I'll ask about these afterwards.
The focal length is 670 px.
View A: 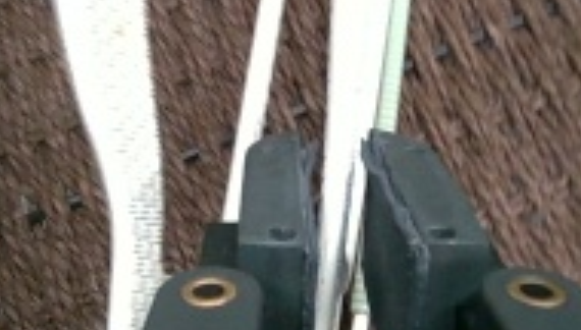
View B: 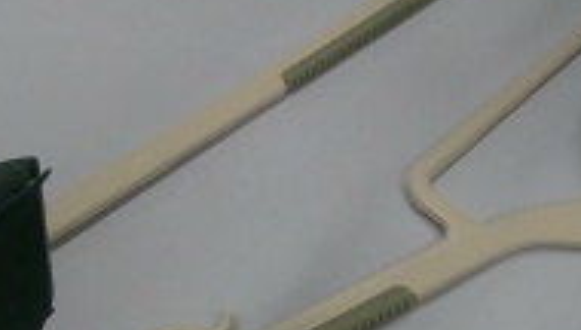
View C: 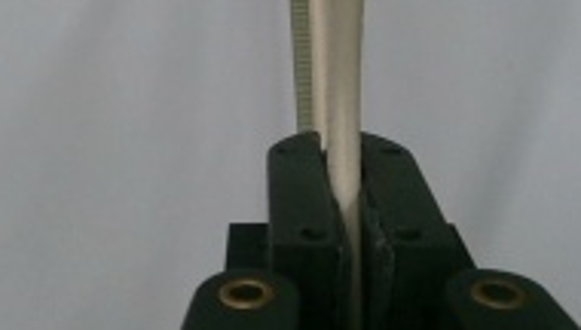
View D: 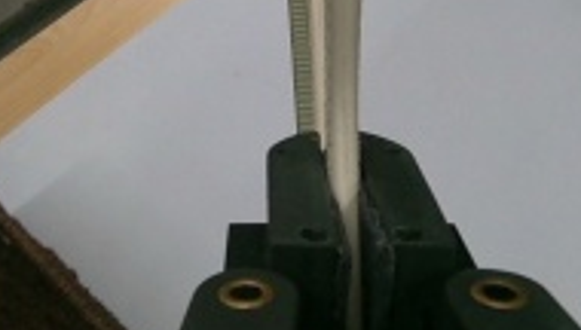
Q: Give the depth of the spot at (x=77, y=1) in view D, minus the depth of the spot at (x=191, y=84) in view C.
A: 1292 millimetres
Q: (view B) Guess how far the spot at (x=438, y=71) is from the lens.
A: approximately 219 millimetres
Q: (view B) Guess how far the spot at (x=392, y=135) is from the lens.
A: approximately 202 millimetres
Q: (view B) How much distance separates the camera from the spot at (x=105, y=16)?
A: approximately 230 millimetres
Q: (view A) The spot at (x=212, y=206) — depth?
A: approximately 194 millimetres
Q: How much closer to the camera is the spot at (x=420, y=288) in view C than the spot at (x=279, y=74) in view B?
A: 134 millimetres
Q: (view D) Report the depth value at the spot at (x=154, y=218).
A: approximately 412 millimetres
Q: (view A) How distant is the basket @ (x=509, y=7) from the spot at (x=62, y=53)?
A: approximately 142 millimetres
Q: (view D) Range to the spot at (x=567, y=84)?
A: approximately 439 millimetres
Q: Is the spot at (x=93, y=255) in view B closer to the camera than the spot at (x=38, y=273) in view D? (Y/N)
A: Y
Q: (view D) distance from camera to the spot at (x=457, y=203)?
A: approximately 396 millimetres
